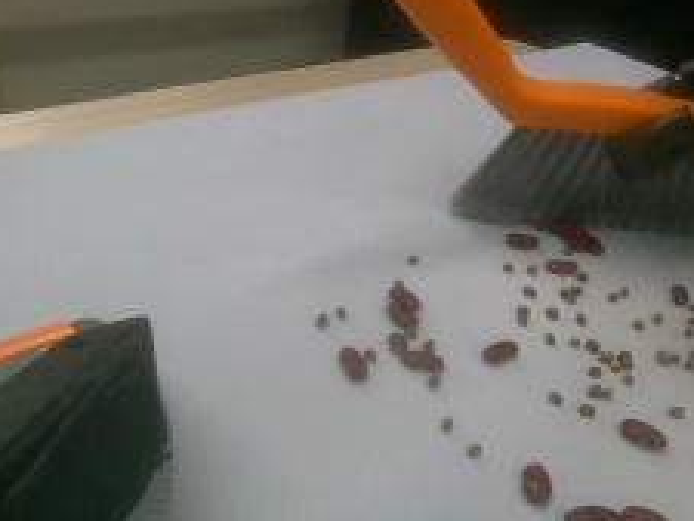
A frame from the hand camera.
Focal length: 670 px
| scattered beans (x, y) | x=596, y=393 |
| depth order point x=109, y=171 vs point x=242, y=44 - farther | point x=242, y=44 |
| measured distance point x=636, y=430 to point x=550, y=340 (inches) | 2.1 |
